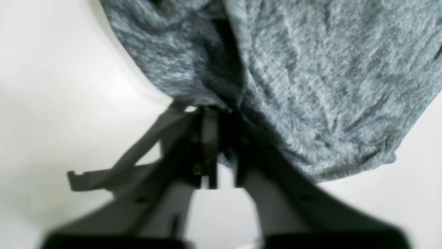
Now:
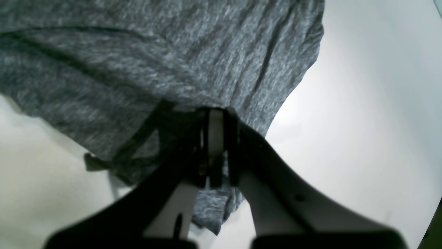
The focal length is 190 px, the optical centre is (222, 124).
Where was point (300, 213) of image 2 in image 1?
on the gripper
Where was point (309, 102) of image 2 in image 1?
out of view
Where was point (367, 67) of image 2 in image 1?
out of view
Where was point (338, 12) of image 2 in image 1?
out of view
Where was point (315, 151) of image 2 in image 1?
out of view
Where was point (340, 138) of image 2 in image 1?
out of view
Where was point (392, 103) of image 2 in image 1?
out of view
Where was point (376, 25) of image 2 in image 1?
out of view
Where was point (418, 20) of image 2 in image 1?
out of view
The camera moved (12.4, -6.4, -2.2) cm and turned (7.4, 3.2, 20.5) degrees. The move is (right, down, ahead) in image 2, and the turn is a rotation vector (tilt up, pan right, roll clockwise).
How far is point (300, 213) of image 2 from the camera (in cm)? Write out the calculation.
In image 1: it moves with the camera, so can't triangulate
Depth by eye ≈ 5.0 cm
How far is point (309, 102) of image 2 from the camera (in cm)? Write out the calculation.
In image 1: out of view, so can't triangulate
Depth by eye ≈ 19.9 cm
